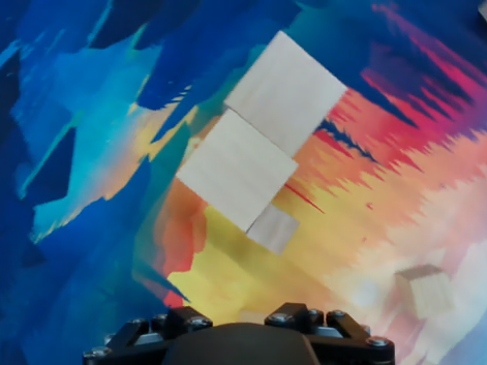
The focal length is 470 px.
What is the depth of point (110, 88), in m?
0.362
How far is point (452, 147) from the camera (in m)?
0.382
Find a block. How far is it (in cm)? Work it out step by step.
Position in the image: (286, 92)
Edge pixels: (252, 66), (321, 122)
Span in the image = √((321 - 252)² + (122 - 66)²) = 89 px
Actual span ≈ 6.0 cm
Distance from the camera = focal length · actual span / span in the image = 470 · 6.0 / 89 = 31.7 cm
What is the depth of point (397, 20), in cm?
37.5
